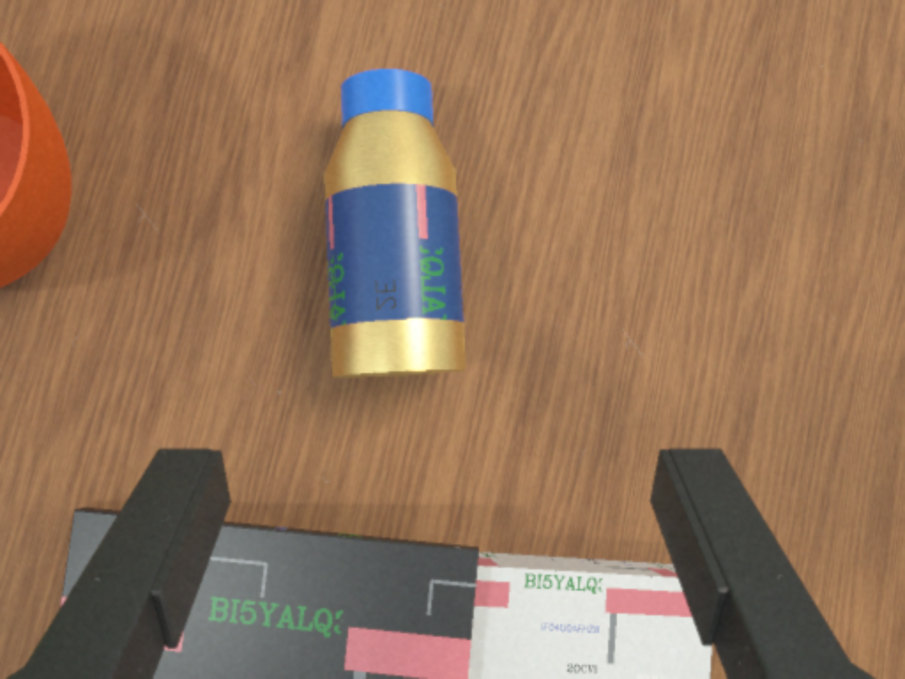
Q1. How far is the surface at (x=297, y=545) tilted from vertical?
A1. 78 deg

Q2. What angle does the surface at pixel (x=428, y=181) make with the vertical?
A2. 63 deg

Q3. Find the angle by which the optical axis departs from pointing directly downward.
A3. 11 deg

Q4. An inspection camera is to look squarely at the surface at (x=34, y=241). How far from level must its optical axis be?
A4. 7 deg

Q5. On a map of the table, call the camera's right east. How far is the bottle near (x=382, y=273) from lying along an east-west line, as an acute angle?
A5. 87 deg

